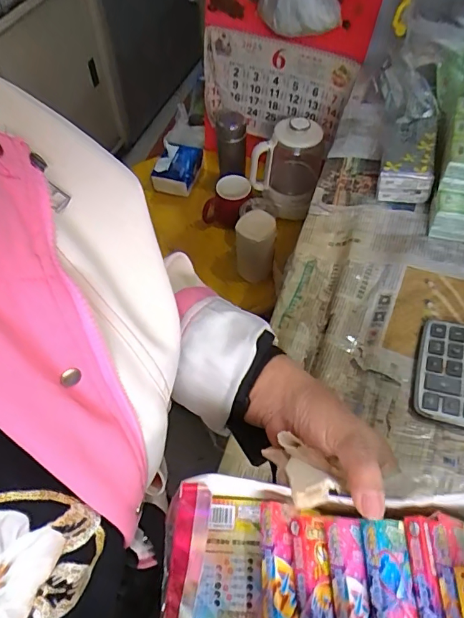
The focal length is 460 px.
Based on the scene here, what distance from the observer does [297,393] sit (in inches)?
13.12

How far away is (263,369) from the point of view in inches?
14.14

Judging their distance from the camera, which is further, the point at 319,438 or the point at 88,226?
the point at 319,438

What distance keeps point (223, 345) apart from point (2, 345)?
184 mm

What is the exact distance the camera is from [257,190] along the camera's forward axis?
1.085 m

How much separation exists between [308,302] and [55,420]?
1.541 ft

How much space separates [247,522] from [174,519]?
0.166 ft

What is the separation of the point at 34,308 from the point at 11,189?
0.057 m

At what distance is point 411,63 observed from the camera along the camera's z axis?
0.746m

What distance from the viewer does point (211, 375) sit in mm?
361

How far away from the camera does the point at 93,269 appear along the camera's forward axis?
259 mm

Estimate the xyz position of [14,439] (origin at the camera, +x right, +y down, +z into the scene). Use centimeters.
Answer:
(-10.2, 6.1, 21.6)

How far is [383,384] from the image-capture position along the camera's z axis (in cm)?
54.8

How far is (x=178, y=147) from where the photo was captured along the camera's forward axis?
3.782 feet

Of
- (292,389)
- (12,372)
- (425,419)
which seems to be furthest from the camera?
(425,419)

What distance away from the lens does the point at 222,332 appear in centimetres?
36.5

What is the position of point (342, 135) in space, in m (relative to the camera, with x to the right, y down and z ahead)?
(0.205, -0.322, 0.856)

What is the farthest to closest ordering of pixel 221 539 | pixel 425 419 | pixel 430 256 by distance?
pixel 430 256, pixel 425 419, pixel 221 539

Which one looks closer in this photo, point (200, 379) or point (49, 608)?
point (49, 608)

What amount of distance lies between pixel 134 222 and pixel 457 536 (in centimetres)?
27.3

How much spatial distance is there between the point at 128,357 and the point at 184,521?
0.102 meters

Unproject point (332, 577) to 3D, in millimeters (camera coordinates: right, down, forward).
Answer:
(56, 151, 258)

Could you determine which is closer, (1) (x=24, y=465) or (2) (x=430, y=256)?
(1) (x=24, y=465)
